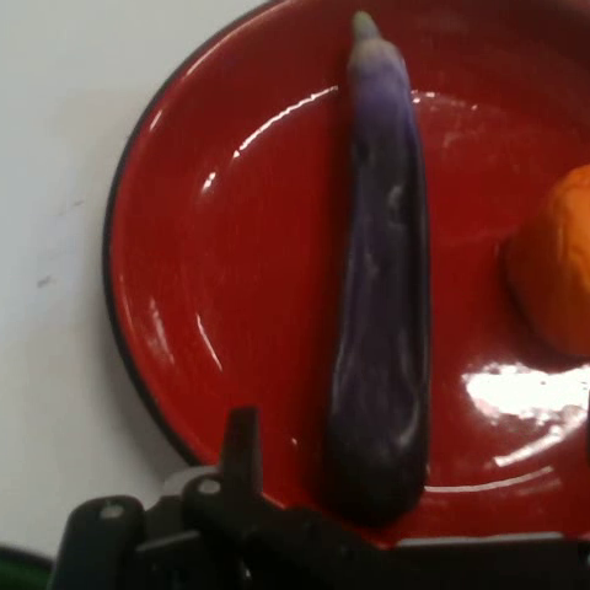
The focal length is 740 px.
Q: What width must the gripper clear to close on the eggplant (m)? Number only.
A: 0.030
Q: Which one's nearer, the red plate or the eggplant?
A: eggplant
